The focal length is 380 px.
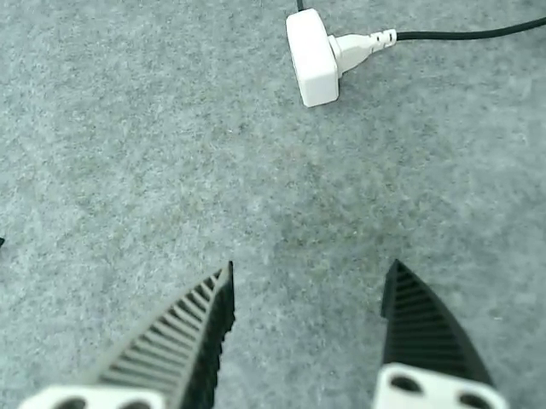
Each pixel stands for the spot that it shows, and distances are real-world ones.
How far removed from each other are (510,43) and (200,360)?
0.239 metres

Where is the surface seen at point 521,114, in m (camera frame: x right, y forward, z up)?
(0.134, 0.206, 0.048)

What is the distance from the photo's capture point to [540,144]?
20.0cm

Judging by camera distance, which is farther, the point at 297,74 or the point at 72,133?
the point at 72,133

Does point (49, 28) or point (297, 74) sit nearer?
point (297, 74)

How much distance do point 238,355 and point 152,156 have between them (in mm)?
127

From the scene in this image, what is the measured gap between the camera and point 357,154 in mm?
215

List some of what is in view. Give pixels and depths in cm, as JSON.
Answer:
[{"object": "white outlet socket", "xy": [311, 55], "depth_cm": 20.8}, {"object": "plug", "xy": [358, 43], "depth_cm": 20.7}]

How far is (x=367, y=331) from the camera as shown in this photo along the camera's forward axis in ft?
0.616

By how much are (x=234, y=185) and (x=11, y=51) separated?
8.08 inches

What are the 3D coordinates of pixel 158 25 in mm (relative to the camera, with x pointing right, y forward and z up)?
(-77, 265, 123)

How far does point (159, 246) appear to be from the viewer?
0.714ft

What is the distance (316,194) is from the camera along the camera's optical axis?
0.695 feet

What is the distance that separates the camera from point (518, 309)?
0.590ft

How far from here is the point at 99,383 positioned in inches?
3.04

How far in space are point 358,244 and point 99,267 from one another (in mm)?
145

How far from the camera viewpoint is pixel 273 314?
7.75 inches

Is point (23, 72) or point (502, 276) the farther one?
point (23, 72)
